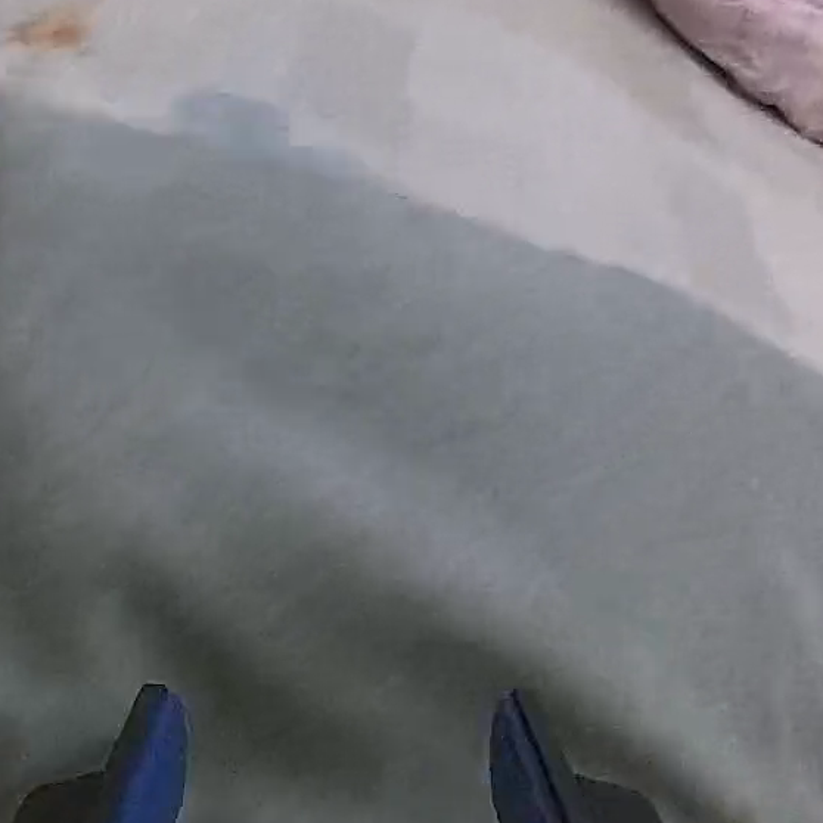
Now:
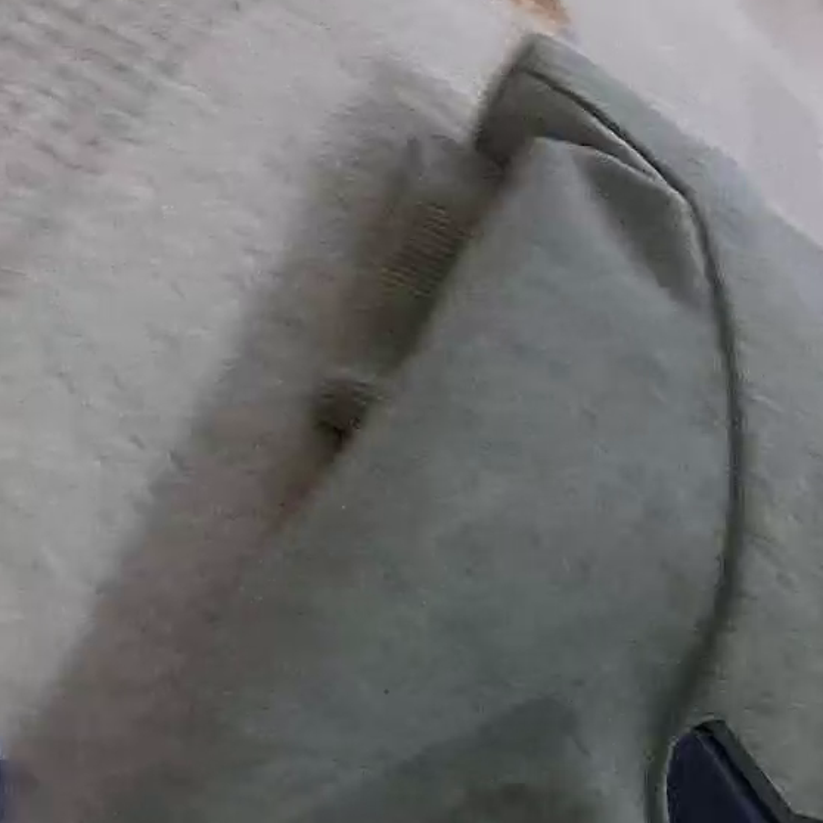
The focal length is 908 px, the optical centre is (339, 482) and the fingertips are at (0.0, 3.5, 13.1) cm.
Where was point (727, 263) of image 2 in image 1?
[7, 193]
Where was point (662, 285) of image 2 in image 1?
out of view
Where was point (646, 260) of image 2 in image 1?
out of view
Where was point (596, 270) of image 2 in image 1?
out of view
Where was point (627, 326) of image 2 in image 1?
out of view
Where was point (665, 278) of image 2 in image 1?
out of view
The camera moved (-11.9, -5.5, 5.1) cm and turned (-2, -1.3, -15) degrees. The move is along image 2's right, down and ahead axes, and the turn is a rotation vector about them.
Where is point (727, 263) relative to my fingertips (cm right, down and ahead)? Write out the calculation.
Same point in image 1: (7, 193)
Lens distortion: too large to triangulate
Depth ≈ 14.2 cm
Right of the camera ≈ 6.7 cm
Down from the camera ≈ -3.8 cm
Offset = (right, down, depth) − fingertips = (6.7, -3.8, 14.2) − (0.0, 3.5, 13.1) = (6.7, -7.3, 1.1) cm
Between the fingers? no
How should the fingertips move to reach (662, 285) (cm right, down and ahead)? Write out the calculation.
Same point in image 1: out of view, so can't triangulate
Depth ≈ 13.8 cm
Right of the camera ≈ 5.2 cm
Down from the camera ≈ -3.2 cm
Offset = (right, down, depth) − fingertips = (5.2, -3.2, 13.8) − (0.0, 3.5, 13.1) = (5.2, -6.7, 0.7) cm
Between the fingers? no
